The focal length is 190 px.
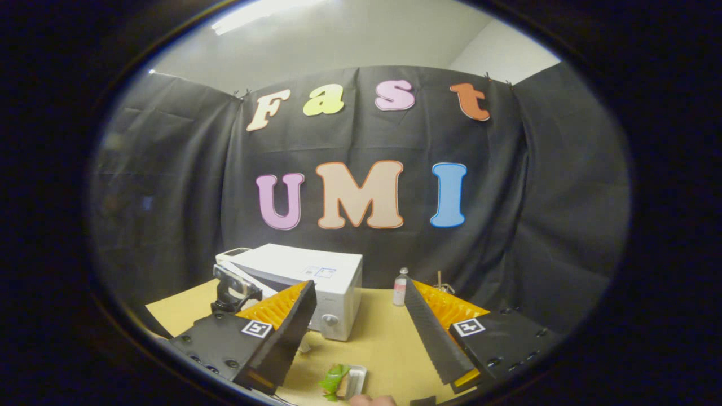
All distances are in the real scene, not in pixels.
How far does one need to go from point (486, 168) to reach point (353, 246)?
0.733 metres

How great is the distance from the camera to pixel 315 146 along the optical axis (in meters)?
0.774

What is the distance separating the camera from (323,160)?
0.769m

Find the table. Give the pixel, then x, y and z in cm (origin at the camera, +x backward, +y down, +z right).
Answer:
(378, 338), at (-43.3, 47.8, 5.3)

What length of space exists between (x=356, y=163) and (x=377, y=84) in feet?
1.605

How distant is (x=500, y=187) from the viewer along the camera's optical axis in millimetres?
653

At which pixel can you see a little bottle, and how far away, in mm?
(399,286), 638 mm

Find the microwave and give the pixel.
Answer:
(307, 273)

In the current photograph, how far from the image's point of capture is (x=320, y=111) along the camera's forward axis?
761 mm

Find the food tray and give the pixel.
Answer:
(357, 379)

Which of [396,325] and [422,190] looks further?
[422,190]

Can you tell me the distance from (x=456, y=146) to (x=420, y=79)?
44.1 centimetres

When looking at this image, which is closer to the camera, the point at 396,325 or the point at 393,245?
the point at 396,325

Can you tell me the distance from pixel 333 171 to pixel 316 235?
1.097 feet

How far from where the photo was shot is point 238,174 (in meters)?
0.814

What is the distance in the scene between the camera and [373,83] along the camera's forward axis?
701mm

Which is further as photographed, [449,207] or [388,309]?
[449,207]

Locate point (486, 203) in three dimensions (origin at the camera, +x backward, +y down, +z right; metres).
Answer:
(-0.678, -0.018, 0.564)

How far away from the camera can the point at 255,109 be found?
2.645 feet

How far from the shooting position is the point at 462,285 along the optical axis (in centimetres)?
73.7

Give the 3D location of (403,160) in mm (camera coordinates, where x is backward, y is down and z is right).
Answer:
(-718, -219, 172)
